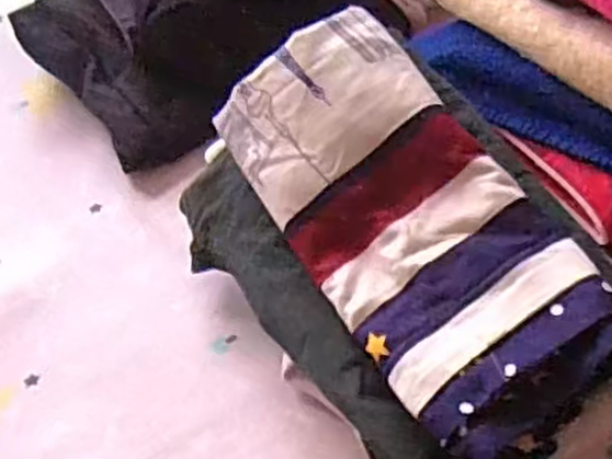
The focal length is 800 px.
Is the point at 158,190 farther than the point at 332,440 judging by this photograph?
Yes

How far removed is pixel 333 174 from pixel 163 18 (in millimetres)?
292

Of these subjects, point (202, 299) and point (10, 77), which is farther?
point (10, 77)

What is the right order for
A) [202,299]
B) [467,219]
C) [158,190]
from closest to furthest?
[467,219], [202,299], [158,190]

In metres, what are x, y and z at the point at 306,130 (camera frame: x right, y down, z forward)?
(0.000, -0.063, 0.510)

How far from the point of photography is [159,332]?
59.7 cm

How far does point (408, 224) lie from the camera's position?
486mm

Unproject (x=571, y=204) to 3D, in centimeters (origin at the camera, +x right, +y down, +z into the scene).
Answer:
(17.6, -1.7, 52.9)

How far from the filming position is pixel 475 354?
0.435m

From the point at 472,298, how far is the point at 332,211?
102 millimetres

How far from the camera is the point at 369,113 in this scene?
0.503 m

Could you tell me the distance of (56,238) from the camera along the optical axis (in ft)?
2.195

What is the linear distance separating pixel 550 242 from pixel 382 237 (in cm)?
9.8

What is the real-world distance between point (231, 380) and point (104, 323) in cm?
11.4

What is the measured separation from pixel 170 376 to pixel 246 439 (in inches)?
3.01

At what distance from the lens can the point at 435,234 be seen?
0.478 metres

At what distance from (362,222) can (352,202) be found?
0.58 inches

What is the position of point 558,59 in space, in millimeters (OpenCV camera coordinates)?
(177, -119, 553)

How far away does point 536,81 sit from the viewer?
0.572 metres

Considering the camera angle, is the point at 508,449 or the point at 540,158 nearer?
the point at 508,449

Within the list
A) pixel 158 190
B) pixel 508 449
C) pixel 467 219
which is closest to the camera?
pixel 508 449

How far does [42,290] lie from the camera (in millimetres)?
636

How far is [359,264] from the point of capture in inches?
19.20
